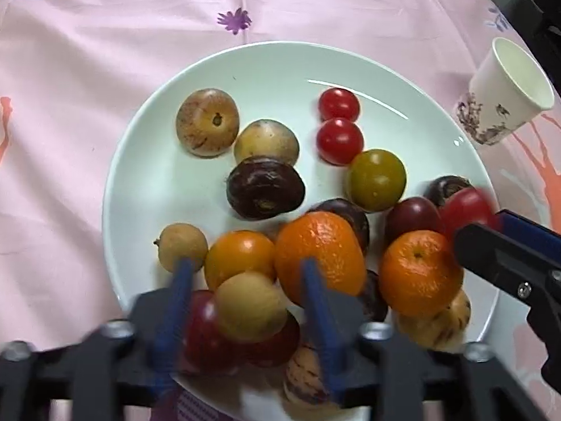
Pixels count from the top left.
Pulled directly away from the camera, would the paper cup near (508,90) lead the way ahead of the small yellow fruit near (250,305)? Format: JSON

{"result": "yes"}

If this photo were printed on thin paper, held up to a light and viewed from the back, on which side would the paper cup near (508,90) be: left or right? Format: JSON

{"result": "left"}

In a nearest-first ordering of the red tomato near (341,141) and the small yellow fruit near (250,305) by distance from the camera, would placing the small yellow fruit near (250,305) second be wrong or correct? Format: JSON

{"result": "wrong"}

Of the two ends of the x-interval covering the paper cup near (508,90) and the red tomato near (341,141), which, left or right, is set by the red tomato near (341,141)? Format: JSON

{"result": "left"}

With x increasing rightward in the image, would sorting the list [the small yellow fruit near (250,305), the red tomato near (341,141)] by ascending x leave it unchanged? Format: JSON

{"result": "yes"}

